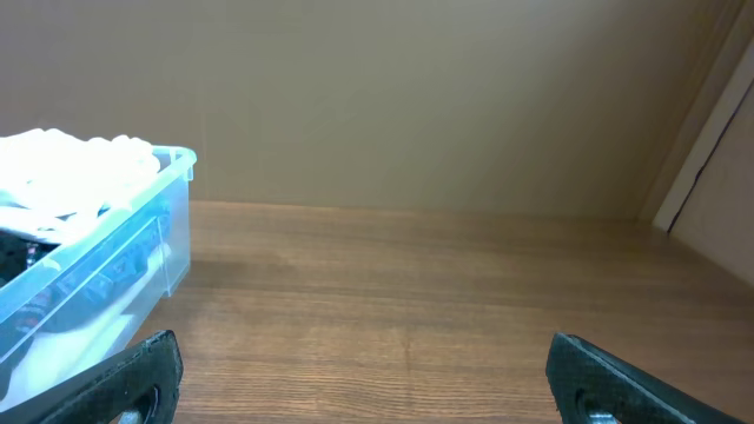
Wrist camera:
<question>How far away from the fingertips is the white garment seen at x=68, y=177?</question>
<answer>34.9 centimetres.</answer>
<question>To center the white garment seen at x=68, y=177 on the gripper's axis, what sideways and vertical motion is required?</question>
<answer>Left 26.0 centimetres / down 3.6 centimetres.</answer>
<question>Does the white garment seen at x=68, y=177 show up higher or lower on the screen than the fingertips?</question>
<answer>Higher.</answer>
